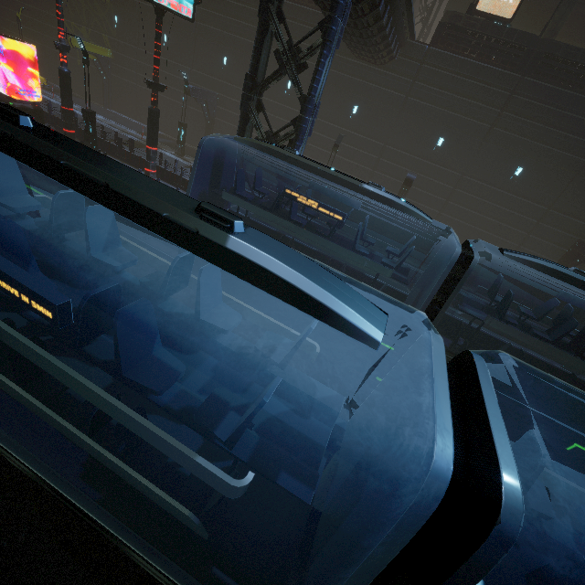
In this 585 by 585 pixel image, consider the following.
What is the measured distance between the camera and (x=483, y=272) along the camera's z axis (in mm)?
23062

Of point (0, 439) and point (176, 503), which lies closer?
point (176, 503)

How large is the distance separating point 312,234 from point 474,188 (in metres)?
18.6

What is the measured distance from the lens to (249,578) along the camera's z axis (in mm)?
3641

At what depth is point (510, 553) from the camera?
10.5 feet

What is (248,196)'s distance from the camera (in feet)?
30.3

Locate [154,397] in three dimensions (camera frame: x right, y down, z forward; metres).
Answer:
(-1.50, 1.14, 3.18)

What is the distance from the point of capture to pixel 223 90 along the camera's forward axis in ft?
81.5

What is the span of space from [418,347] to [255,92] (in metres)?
12.6

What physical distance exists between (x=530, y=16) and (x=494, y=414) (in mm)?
36337

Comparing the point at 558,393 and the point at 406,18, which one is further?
the point at 406,18

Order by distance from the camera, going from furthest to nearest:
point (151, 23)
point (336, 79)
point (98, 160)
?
point (151, 23) → point (336, 79) → point (98, 160)

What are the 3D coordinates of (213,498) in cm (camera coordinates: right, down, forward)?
(-99, 259, 368)

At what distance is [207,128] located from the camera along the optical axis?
26156 mm

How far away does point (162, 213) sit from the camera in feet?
8.78

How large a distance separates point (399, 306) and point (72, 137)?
21.2m

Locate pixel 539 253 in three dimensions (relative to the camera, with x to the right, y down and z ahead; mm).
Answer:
(17870, -2808, 21141)

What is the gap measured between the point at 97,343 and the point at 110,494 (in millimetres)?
1696

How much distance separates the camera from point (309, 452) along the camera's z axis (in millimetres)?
3393

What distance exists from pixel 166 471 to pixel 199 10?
1247 inches

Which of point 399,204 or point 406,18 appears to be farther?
point 406,18

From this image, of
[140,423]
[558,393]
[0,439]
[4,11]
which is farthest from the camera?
[4,11]

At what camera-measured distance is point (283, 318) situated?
389 inches
